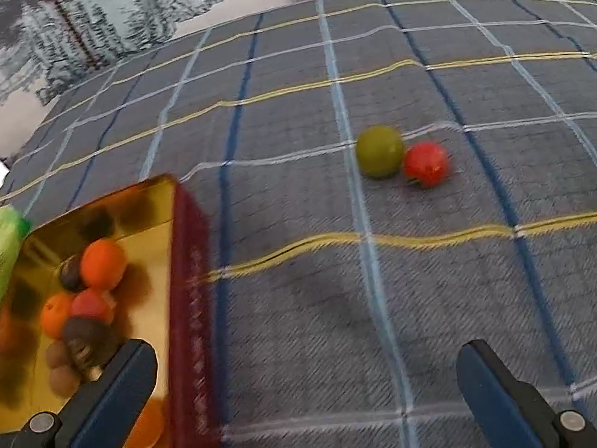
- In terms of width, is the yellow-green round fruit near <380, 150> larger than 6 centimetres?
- No
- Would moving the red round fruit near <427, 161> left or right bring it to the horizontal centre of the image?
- Left
